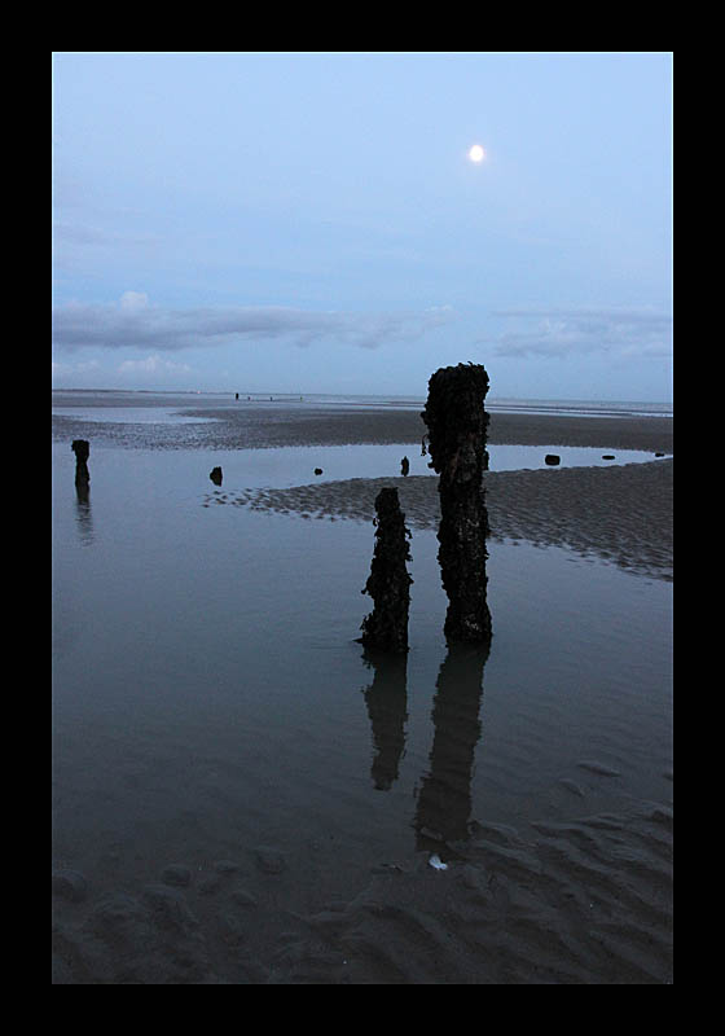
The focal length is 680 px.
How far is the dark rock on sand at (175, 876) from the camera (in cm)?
562.5
